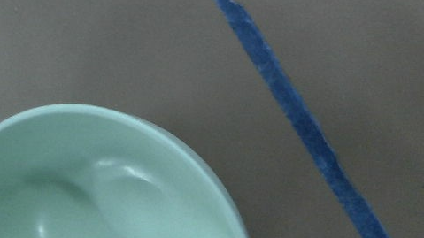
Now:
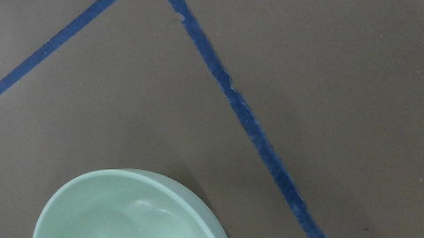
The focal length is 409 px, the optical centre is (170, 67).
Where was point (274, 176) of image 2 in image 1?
[292, 120]
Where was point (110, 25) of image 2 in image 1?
out of view
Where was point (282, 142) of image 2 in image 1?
[304, 71]
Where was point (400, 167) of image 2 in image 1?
out of view
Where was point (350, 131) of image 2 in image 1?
[403, 50]
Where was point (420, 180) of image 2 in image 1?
out of view
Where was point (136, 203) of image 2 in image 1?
[95, 166]
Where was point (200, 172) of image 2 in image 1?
[185, 121]
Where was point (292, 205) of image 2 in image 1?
[318, 160]
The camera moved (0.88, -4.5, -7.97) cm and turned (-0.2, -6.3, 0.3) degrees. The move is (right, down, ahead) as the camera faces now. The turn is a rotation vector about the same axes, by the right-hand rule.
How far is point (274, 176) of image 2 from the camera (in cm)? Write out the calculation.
Same point in image 1: (292, 120)
Lens distortion: small
Without the rotation = (292, 120) rotated by (0.2, 6.3, -0.3) degrees = (343, 120)
Parallax in x = 343 - 274 = 69 px
Pixels from centre = 343 - 170 = 173 px
Depth = (focal length × move right - pixels from centre × move ahead) / parallax = (409 × 0.88 - 173 × (-7.97)) / 69 = (359.92 - (-1378.81)) / 69 = 1738.73 / 69 = 25.2 cm
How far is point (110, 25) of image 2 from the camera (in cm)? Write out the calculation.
Same point in image 1: out of view, so can't triangulate
Depth by eye ≈ 30.0 cm
